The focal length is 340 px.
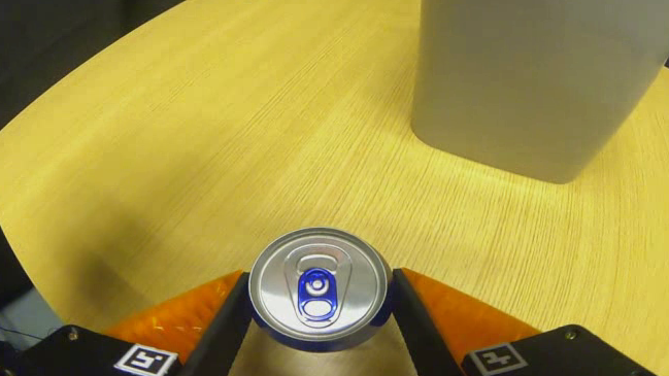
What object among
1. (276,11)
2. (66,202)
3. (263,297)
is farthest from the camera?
(276,11)

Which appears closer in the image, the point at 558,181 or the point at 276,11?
the point at 558,181

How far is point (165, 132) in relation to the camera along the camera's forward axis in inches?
11.74

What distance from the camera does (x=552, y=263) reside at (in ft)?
0.703

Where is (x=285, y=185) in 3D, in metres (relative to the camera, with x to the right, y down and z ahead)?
(-0.040, -0.001, 0.263)

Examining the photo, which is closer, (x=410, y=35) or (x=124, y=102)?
(x=124, y=102)

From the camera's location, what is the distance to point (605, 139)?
196 millimetres

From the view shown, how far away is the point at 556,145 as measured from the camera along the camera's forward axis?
219 mm

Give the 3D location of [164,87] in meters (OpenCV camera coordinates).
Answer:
(-0.204, -0.131, 0.337)

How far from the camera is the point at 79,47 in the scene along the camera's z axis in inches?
26.03

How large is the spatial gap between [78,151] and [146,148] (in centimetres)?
9.9

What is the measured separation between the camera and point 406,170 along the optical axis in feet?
0.884

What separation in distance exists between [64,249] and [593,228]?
472 mm

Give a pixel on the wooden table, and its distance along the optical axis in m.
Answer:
[235, 117], 0.307 m

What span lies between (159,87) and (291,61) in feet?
0.547

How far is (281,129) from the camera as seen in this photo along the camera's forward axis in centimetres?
29.7

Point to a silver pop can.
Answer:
(319,287)

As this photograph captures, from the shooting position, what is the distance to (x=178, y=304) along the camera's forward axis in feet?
0.385

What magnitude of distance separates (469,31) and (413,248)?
0.172m

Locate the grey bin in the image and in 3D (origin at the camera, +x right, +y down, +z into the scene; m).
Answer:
(534, 14), at (0.118, -0.106, 0.139)
